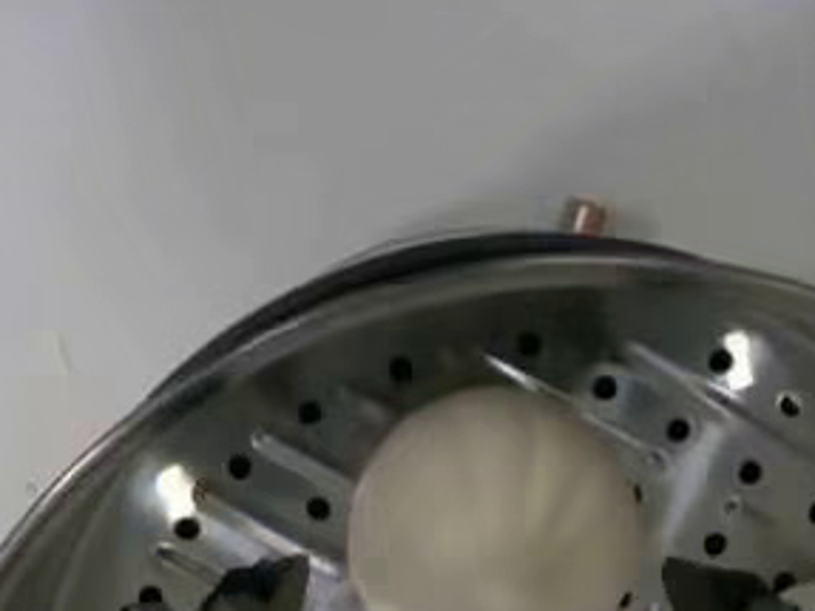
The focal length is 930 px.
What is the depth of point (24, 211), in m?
0.387
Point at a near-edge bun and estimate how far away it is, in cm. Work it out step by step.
Pixel: (492, 527)
Edges: (347, 524), (646, 524)
Size in pixels = 646 − 347 = 299 px
Real size ≈ 7.6 cm
Distance from the camera = focal length × real size ÷ size in pixels = 930 × 7.6 ÷ 299 = 23.6 cm
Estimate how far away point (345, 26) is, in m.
0.385
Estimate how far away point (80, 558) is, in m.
0.250
